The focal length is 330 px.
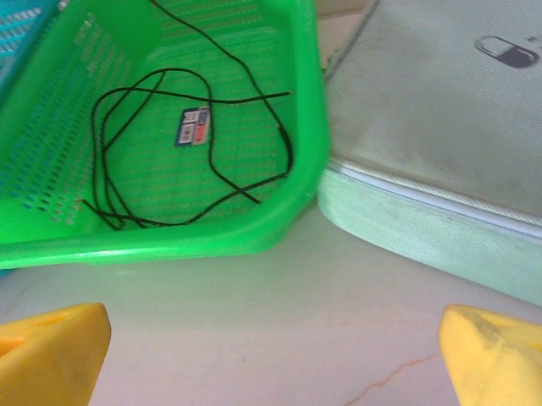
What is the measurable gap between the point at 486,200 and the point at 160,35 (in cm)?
42.4

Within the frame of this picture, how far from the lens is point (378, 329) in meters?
0.217

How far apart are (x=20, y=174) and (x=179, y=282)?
15.7 centimetres

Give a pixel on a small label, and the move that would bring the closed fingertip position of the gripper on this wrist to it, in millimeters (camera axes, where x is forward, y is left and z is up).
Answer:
(195, 128), offset (253, 79, 111)

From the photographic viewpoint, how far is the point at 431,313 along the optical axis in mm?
215

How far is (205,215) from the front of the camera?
0.944 feet

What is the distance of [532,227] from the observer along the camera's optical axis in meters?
0.148

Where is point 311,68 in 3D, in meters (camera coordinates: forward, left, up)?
(0.214, -0.027, 0.087)

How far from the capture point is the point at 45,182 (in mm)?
286

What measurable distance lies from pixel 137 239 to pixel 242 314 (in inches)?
4.09

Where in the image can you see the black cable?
(247, 102)

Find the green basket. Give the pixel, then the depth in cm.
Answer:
[308, 127], 18.9 cm

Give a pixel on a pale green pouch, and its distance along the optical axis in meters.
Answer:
[439, 110], 0.192 meters

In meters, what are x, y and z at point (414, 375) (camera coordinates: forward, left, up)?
(0.199, -0.088, -0.105)

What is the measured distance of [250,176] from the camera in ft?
0.981

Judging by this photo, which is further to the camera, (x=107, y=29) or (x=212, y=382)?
(x=107, y=29)

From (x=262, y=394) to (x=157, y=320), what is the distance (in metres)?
0.097

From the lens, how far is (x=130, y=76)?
0.415 m

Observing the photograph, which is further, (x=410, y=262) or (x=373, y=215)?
(x=410, y=262)

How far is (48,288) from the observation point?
0.288 metres

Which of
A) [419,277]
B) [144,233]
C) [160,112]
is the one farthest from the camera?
[160,112]
